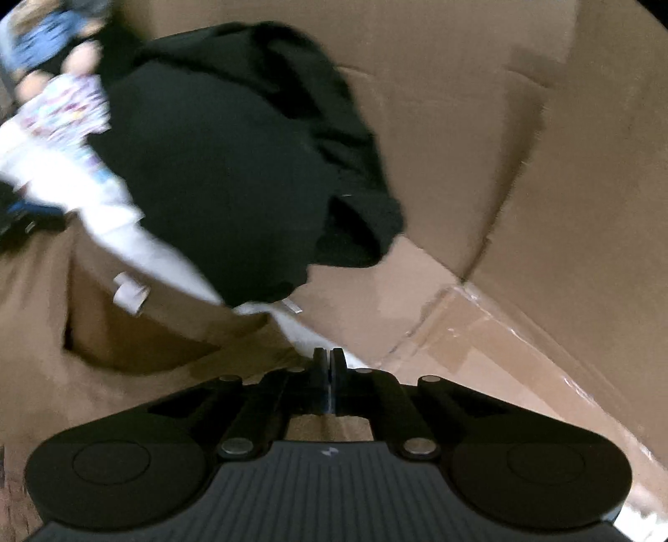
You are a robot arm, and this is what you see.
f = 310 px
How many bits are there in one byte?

Eight bits

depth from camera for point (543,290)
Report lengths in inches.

I'd say 6.6 inches.

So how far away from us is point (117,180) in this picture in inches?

Approximately 8.8 inches.

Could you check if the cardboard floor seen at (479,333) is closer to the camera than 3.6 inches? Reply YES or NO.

NO

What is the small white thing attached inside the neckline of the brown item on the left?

It is a clothing label.

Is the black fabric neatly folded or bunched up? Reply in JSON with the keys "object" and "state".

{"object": "black fabric", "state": "bunched up"}

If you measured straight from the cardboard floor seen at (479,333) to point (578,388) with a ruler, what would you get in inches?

It's about 3.9 inches.

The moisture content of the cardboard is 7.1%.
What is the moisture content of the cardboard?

The cardboard's moisture content is 7.1%.

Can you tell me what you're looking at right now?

I see the inside of a cardboard box holding a bunched black cloth, a brown garment and a doll in a floral outfit, with my black gripper in the foreground.

